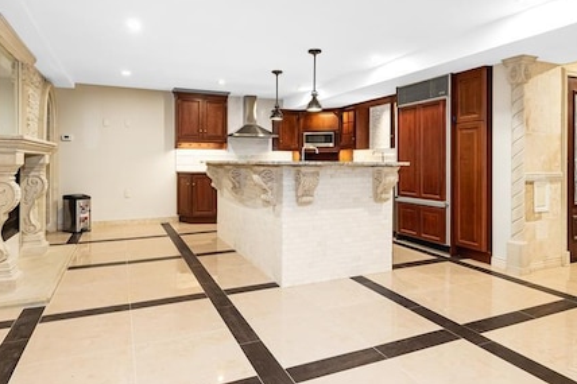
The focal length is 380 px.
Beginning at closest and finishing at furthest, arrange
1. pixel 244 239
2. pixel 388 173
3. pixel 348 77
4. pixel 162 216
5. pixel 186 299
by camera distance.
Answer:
pixel 186 299 < pixel 388 173 < pixel 244 239 < pixel 348 77 < pixel 162 216

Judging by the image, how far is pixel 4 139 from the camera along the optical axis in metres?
3.27

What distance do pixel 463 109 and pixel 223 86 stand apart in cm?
429

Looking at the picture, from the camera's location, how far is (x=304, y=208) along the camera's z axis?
3.99 m

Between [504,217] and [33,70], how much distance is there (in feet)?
21.0

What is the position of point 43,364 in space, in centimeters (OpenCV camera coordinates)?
(-152, 106, 245)

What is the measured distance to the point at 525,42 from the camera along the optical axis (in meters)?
3.62

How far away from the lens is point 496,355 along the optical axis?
257 cm

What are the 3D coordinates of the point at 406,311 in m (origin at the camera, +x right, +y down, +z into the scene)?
(0.98, 0.99, 3.26)

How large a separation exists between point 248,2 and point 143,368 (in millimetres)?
3031

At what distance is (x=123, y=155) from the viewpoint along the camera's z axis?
7302 millimetres

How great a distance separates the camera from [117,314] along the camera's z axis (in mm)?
3199

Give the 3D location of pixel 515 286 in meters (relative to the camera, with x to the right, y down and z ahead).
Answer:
(2.30, 0.94, 3.95)

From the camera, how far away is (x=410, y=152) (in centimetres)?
589

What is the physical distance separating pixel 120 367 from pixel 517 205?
4289 millimetres

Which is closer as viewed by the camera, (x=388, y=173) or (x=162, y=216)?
(x=388, y=173)

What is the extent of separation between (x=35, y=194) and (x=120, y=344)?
9.83 feet

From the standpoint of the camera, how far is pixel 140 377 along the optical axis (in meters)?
2.30

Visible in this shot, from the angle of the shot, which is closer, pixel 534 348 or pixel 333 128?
pixel 534 348

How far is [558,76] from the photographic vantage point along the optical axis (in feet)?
15.2

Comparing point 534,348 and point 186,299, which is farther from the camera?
point 186,299

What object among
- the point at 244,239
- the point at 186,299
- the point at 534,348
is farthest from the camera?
the point at 244,239

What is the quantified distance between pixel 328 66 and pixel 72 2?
3512 mm
